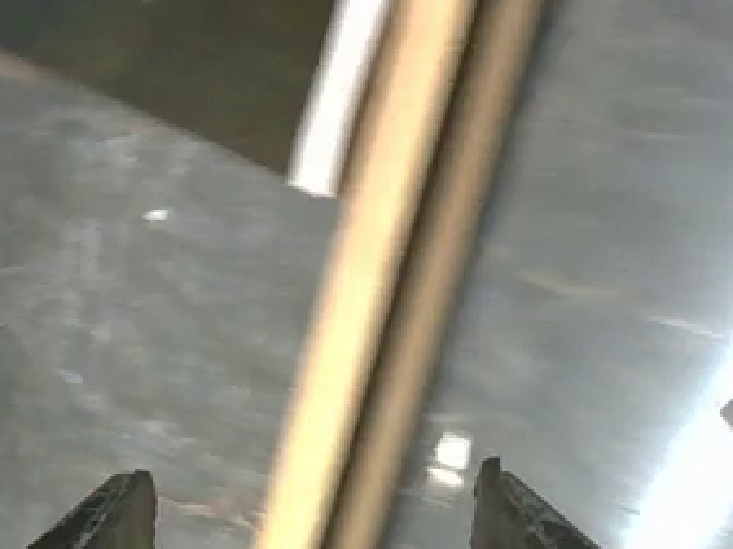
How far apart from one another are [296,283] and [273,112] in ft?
0.13

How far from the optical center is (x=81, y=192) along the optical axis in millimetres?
334

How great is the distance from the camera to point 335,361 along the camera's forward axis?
0.773ft

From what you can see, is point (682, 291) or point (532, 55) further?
point (532, 55)

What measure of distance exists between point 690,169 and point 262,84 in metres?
0.11

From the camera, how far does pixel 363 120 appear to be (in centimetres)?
25.3

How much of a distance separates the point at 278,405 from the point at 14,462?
0.13 meters

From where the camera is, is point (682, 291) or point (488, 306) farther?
point (488, 306)

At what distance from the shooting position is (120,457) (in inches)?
12.67

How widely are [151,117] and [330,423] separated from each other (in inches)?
4.35

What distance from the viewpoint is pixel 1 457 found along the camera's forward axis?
37.0 centimetres

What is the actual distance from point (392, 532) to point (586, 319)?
2.72 inches

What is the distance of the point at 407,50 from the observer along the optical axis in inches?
8.87

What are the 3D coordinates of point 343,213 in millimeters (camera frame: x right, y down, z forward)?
(-6, -14, 259)

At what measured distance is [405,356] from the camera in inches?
9.66

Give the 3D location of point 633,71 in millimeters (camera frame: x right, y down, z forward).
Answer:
(48, -37, 209)

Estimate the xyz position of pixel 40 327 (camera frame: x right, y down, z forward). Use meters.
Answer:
(-0.104, 0.017, 0.351)

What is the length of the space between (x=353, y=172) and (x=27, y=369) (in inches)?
6.15

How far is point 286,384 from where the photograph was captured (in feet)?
0.90

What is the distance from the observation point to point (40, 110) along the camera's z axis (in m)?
0.35
